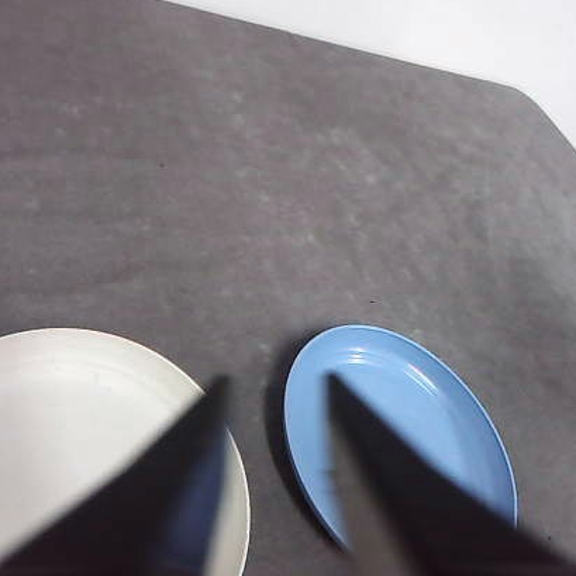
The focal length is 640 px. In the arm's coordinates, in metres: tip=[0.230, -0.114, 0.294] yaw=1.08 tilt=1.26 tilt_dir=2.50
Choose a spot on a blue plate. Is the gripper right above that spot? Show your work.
Blue plate: pixel (414, 392)
Where the gripper would land: below the image
Error right in the image ≈ 0.242 m
Error up in the image ≈ 0.246 m
Image right, in the arm's axes = (cos(yaw), sin(yaw)) = (cos(1.08), sin(1.08)) = (0.471, 0.882)
Image up, in the arm's axes = (-sin(yaw), cos(yaw)) = (-0.882, 0.471)
Move = error right × image right + error up × image up = 0.242 × (0.471, 0.882) + 0.246 × (-0.882, 0.471) = (-0.103, 0.329) m
New position = tip + move = (0.230, -0.114) + (-0.103, 0.329) = (0.127, 0.215) m
Distance to move = √((-0.103)² + 0.329²) = 0.345 m
Lined up (within 0.02 m)? 0.345 ≥ 0.02, so no
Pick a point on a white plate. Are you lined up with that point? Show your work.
White plate: pixel (33, 417)
Where the gripper would land: below the image
Error right in the image ≈ -0.038 m
Error up in the image ≈ 0.144 m
Image right, in the arm's axes = (cos(yaw), sin(yaw)) = (cos(1.08), sin(1.08)) = (0.471, 0.882)
Image up, in the arm's axes = (-sin(yaw), cos(yaw)) = (-0.882, 0.471)
Move = error right × image right + error up × image up = -0.038 × (0.471, 0.882) + 0.144 × (-0.882, 0.471) = (-0.145, 0.034) m
New position = tip + move = (0.230, -0.114) + (-0.145, 0.034) = (0.085, -0.080) m
Distance to move = √((-0.145)² + 0.034²) = 0.149 m
Lined up (within 0.02 m)? 0.149 ≥ 0.02, so no
